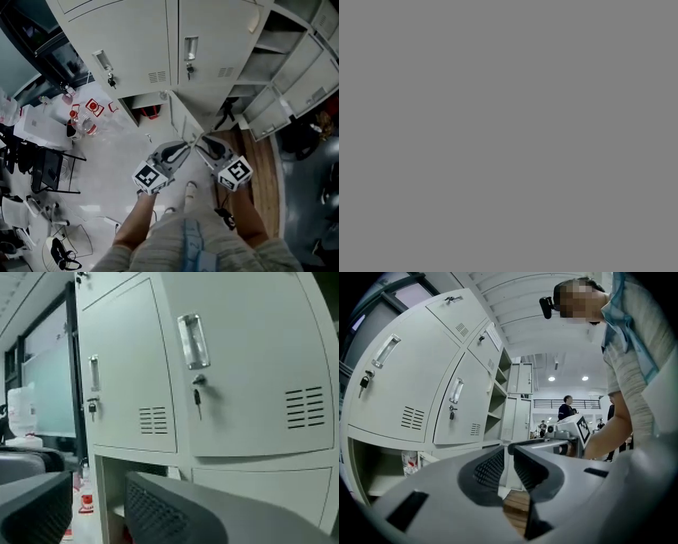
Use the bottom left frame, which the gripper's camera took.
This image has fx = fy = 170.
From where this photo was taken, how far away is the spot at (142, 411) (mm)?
400

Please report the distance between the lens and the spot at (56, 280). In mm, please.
1303

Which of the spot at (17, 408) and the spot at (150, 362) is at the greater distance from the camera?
spot at (17, 408)

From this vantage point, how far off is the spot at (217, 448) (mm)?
334

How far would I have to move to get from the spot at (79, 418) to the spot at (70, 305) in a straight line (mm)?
1286

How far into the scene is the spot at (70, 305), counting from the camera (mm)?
1476

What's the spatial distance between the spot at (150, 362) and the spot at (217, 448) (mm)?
224

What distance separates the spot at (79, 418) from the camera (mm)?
1507

